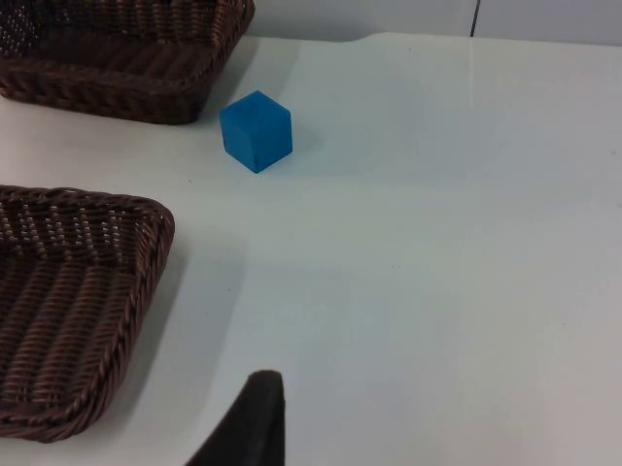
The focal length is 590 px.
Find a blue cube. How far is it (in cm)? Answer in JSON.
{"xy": [257, 130], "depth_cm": 53.9}
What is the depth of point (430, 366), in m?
0.432
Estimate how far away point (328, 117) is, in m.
0.628
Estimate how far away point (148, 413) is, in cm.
41.3
